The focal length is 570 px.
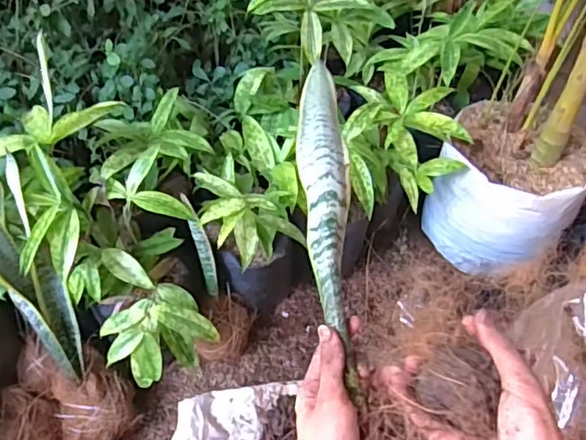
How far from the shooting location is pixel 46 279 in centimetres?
73.9

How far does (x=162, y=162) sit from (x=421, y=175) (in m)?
0.41

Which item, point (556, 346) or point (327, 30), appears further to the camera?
point (327, 30)

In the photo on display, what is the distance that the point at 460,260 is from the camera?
3.251ft

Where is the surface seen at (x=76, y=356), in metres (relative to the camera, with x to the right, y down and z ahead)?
(-0.288, 0.180, 0.758)

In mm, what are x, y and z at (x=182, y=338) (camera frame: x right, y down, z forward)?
(-138, 147, 715)

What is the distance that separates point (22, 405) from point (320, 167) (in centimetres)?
52.9

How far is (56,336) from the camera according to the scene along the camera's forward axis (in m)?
0.74

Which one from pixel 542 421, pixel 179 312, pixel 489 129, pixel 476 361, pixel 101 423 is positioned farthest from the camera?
pixel 489 129

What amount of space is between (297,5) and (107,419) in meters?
0.70

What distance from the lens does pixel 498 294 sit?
0.85 metres

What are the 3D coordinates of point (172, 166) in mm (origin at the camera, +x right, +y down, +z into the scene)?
(-199, -89, 924)

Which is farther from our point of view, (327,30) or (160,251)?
(327,30)

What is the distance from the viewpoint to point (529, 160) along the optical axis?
903mm

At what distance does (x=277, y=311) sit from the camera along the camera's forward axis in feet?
3.12

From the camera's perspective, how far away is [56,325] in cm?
74.6

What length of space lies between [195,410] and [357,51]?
0.71 meters

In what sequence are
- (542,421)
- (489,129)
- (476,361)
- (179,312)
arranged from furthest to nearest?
(489,129)
(179,312)
(476,361)
(542,421)

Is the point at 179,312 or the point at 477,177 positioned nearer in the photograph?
the point at 179,312

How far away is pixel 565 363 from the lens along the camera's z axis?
709 millimetres

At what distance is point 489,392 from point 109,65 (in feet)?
2.50

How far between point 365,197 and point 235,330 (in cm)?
28.1

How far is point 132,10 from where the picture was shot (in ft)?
3.27
